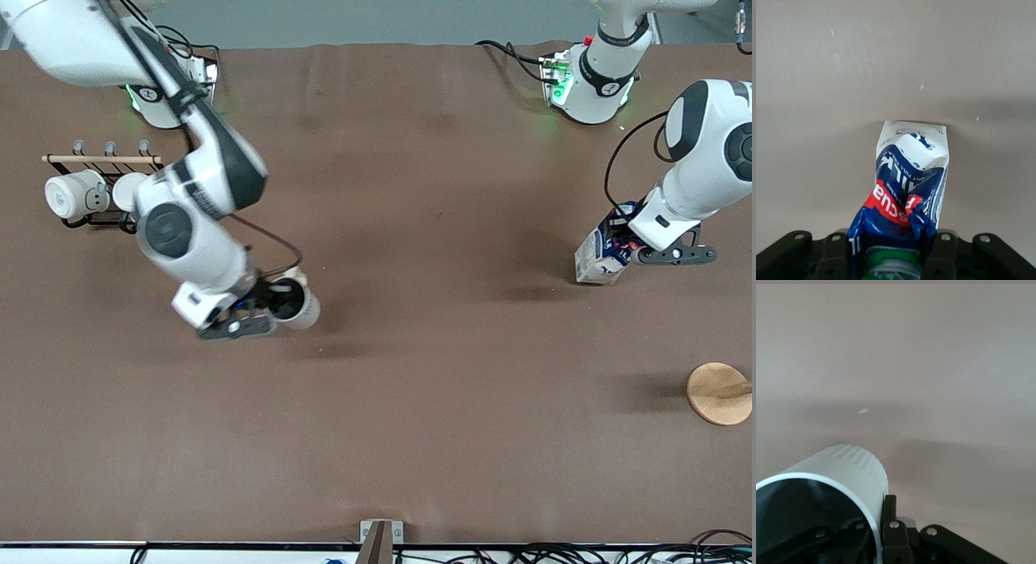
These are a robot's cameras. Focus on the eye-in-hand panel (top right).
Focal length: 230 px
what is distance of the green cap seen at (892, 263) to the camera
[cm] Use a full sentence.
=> In this image, the depth of the green cap seen at (892, 263) is roughly 10.9cm.
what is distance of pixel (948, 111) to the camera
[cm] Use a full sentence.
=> In this image, the depth of pixel (948, 111) is roughly 29.7cm.
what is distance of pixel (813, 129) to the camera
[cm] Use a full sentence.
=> In this image, the depth of pixel (813, 129) is roughly 32.5cm.
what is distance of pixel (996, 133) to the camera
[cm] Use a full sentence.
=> In this image, the depth of pixel (996, 133) is roughly 29.8cm.
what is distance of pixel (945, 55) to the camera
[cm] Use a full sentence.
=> In this image, the depth of pixel (945, 55) is roughly 27.9cm.
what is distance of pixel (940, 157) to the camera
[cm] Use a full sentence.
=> In this image, the depth of pixel (940, 157) is roughly 16.6cm.
